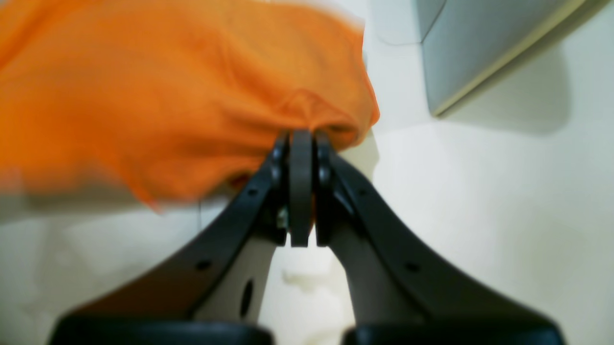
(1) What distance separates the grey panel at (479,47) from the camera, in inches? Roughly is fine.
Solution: 9 inches
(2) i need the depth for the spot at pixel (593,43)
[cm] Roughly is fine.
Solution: 32 centimetres
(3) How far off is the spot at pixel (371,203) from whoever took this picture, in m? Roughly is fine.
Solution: 0.08 metres
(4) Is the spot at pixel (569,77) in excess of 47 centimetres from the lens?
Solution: No
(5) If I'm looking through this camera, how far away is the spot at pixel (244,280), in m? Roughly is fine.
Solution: 0.07 metres
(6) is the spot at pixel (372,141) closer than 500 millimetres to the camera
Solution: Yes
